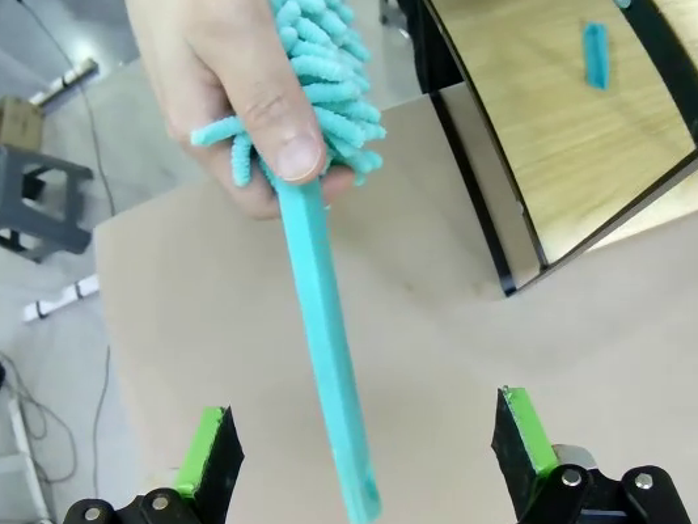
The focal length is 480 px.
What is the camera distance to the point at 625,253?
1.234 ft

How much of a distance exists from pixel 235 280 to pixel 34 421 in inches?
63.38

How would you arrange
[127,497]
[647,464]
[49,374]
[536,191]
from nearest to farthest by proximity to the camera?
[536,191], [647,464], [127,497], [49,374]

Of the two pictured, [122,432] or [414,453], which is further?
[122,432]

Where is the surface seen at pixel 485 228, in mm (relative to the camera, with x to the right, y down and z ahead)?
(119, -29, 403)

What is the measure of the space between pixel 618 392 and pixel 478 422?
129 mm

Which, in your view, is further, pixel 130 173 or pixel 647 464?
pixel 130 173

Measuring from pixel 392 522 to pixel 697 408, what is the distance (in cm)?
30.0

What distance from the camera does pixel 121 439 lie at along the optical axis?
1381mm

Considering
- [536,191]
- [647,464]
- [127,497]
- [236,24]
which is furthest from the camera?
[127,497]

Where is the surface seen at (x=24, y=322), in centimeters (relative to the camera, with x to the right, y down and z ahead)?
(-126.9, 23.6, 155.0)

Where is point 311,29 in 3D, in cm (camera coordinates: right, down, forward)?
(-1.2, -7.8, 14.6)

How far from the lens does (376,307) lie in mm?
413

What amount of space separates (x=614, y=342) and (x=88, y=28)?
234.4cm

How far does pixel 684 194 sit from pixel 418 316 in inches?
9.43

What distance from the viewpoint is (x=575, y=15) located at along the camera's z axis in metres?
0.26

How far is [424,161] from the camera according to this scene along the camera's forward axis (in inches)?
16.79

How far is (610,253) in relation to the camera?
0.38m

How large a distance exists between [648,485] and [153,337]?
45.4 centimetres

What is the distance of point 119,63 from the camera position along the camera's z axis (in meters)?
1.70

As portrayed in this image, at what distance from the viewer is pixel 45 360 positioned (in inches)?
58.97

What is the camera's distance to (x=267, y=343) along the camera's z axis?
0.43 meters

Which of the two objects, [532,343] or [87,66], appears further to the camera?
[87,66]
